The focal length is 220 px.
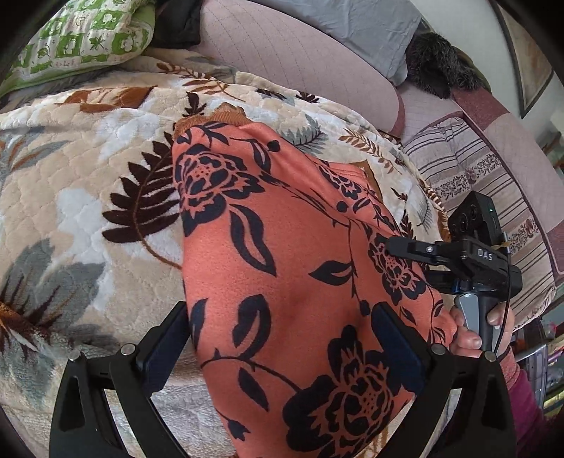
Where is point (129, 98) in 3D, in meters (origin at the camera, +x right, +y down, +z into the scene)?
(-0.181, -0.171, 0.166)

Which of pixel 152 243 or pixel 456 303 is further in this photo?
pixel 456 303

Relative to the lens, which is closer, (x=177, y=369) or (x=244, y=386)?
(x=244, y=386)

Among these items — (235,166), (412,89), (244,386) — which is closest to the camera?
(244,386)

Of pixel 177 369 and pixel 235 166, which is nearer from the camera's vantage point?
pixel 177 369

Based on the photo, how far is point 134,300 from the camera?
0.107 meters

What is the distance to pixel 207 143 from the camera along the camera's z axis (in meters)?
0.135

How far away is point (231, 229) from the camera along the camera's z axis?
9.5cm

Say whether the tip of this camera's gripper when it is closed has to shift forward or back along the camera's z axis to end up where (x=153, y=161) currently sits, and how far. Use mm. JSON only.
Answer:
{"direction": "forward", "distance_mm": 31}

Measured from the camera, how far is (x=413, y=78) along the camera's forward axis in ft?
1.812

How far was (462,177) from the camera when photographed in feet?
1.620

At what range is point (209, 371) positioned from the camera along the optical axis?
0.245 ft

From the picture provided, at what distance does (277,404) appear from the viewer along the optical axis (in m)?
0.067

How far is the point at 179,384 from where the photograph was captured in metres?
0.092

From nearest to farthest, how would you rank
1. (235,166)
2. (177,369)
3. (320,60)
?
(177,369) < (235,166) < (320,60)

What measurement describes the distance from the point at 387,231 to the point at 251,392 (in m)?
0.191

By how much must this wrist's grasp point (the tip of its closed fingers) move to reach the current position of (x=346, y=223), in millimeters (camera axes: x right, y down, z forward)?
(44, -47, 8)

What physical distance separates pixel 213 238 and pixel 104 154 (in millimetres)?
157

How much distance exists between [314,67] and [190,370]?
0.550 m

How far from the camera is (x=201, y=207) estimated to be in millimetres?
105

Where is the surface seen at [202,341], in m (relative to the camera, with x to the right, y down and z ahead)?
(-0.033, 0.042, 0.080)

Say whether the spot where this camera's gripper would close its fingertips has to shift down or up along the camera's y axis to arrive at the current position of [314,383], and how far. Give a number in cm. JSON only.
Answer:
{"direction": "down", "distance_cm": 2.4}

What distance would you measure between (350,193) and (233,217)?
15.1 cm

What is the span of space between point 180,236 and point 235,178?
0.210ft

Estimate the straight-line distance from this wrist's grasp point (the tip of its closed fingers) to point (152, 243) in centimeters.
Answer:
9.5

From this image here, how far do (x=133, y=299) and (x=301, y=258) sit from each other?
10.4 cm

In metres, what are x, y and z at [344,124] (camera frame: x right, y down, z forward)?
(0.147, -0.273, 0.432)
